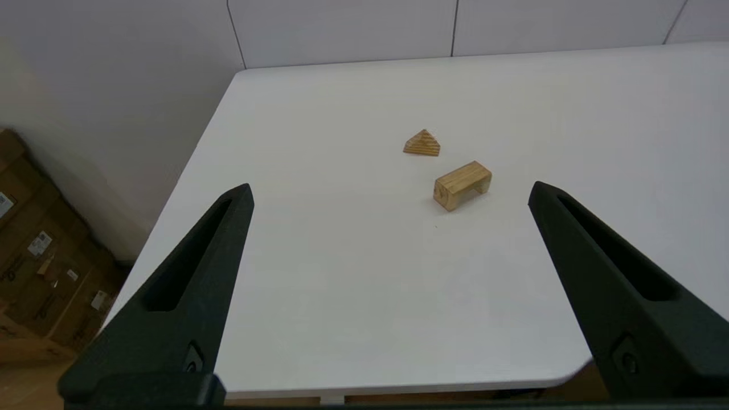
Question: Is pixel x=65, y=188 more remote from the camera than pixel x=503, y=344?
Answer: yes

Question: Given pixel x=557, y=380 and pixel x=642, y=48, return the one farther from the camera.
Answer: pixel x=642, y=48

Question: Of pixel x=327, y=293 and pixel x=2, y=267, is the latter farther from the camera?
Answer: yes

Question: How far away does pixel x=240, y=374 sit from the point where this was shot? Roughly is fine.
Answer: approx. 30 centimetres

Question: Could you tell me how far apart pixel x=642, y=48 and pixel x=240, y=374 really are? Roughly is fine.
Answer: approx. 85 centimetres

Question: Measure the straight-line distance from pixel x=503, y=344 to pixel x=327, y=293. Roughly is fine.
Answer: approx. 16 centimetres

